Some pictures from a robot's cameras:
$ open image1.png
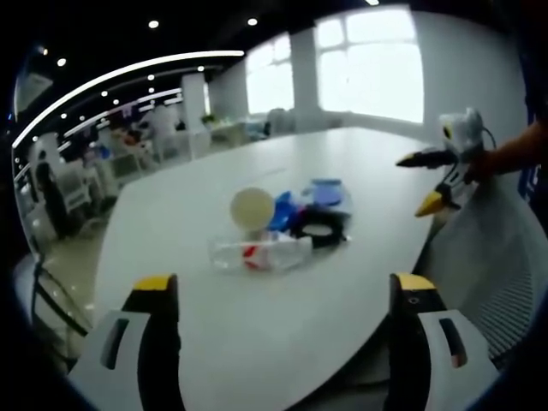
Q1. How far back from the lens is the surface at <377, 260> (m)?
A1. 0.29 m.

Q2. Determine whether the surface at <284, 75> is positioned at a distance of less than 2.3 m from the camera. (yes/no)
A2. No.

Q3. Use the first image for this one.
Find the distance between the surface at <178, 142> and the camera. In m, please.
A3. 1.97 m.

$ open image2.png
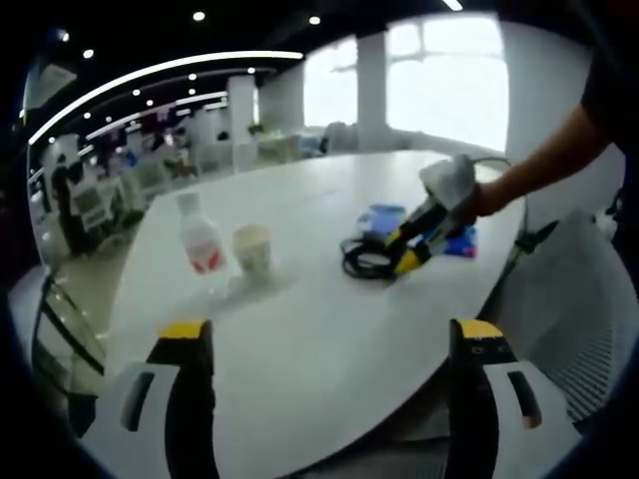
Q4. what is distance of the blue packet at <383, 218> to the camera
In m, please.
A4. 0.51 m.

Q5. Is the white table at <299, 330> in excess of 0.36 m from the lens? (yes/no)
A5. No.

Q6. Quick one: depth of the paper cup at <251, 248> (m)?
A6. 0.30 m.

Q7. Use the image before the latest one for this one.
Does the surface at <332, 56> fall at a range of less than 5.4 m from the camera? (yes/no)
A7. Yes.

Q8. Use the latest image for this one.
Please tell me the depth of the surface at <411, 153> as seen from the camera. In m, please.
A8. 1.63 m.

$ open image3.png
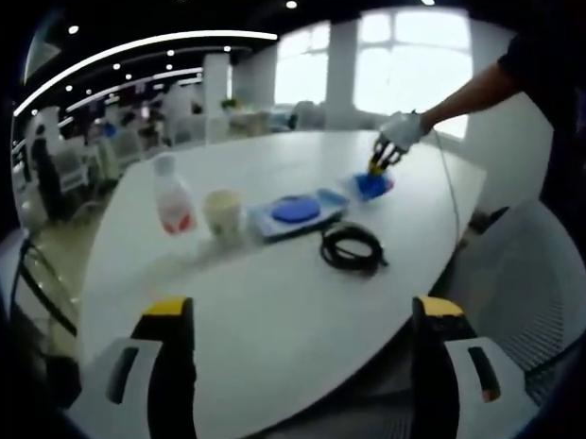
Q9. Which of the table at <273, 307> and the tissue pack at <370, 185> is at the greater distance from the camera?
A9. The tissue pack.

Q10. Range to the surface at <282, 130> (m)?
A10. 2.74 m.

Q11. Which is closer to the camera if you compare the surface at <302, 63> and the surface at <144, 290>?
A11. The surface at <144, 290>.

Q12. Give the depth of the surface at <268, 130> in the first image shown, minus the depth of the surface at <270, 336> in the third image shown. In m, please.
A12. 2.39 m.

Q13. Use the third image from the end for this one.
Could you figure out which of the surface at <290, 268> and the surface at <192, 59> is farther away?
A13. The surface at <192, 59>.

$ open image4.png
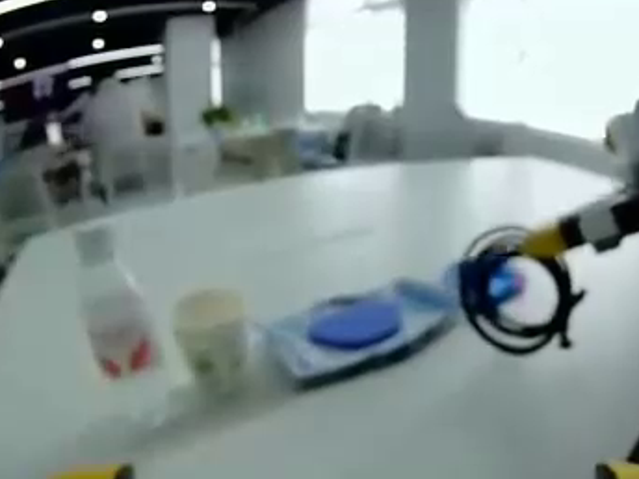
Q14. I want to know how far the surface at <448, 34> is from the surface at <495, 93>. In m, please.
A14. 0.66 m.

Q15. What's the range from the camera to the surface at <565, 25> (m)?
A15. 2.00 m.

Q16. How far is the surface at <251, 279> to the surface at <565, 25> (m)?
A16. 2.71 m.

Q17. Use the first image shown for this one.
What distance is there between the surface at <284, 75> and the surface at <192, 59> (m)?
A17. 2.95 m.

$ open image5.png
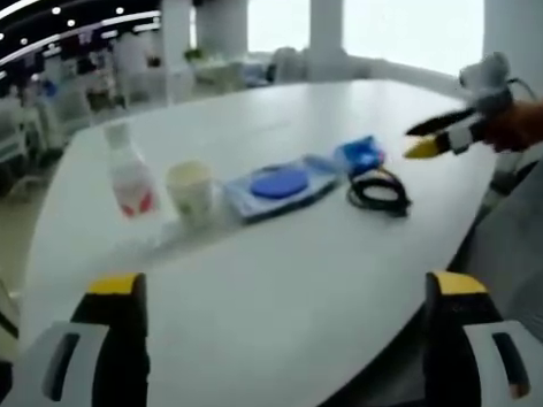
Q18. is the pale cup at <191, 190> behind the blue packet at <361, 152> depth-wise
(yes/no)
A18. No.

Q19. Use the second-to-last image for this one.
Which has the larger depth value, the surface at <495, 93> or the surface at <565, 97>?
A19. The surface at <495, 93>.

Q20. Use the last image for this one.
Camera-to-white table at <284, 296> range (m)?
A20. 0.26 m.

